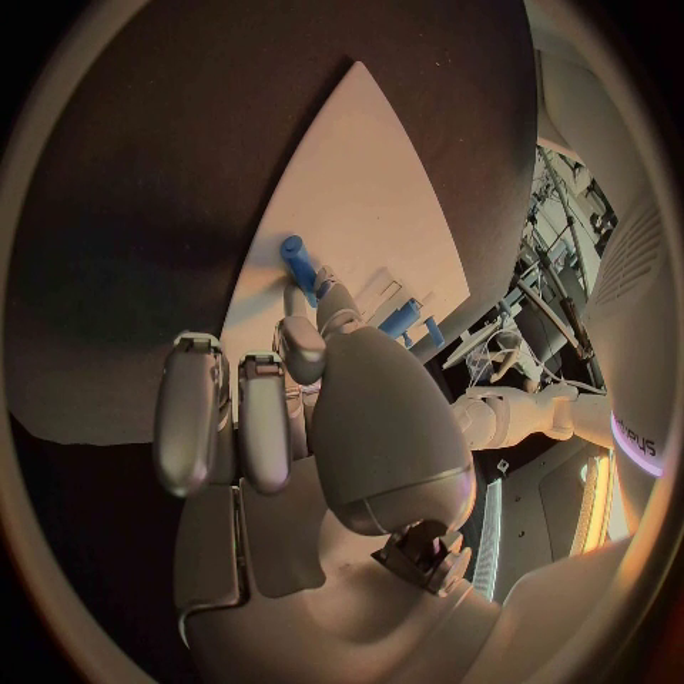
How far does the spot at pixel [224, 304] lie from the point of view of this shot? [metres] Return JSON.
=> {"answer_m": 0.123}
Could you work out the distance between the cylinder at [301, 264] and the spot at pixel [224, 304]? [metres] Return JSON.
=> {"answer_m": 0.063}
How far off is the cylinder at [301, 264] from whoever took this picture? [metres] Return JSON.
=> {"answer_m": 0.108}
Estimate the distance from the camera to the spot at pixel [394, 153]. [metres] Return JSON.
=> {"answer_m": 0.088}
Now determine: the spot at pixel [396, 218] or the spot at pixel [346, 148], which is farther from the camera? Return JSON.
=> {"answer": "spot at pixel [396, 218]"}
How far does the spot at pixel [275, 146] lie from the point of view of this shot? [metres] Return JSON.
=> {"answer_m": 0.068}
